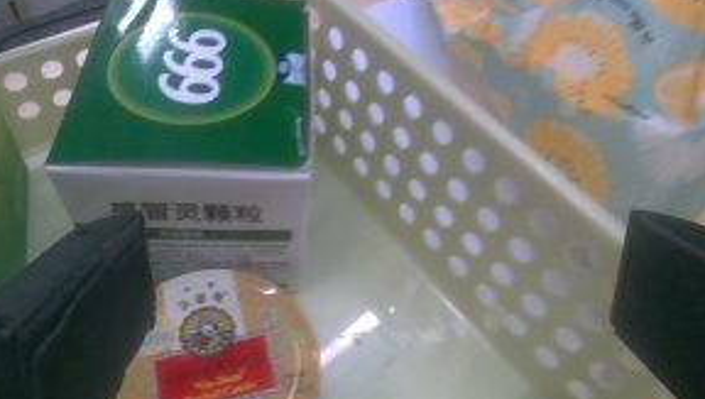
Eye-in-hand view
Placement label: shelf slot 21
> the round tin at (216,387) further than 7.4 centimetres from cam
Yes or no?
yes
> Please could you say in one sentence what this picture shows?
The picture shows a gripper's view into a light green basket containing a green and white box and a round tin.
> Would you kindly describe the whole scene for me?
A pale green plastic basket with round holes in its side holds a green and white box marked 999 and a round gold tin with a red label. A cloth with a yellow and orange fruit pattern lies outside the basket, and dark gripper fingers show at the left and right edges.
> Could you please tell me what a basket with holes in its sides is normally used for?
It is normally used for holding and organizing small items.
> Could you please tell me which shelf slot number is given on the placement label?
The placement label gives shelf slot 21.
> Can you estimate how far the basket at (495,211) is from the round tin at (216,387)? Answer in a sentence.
Measured point to point, the round tin at (216,387) and the basket at (495,211) are 10.8 centimetres apart.
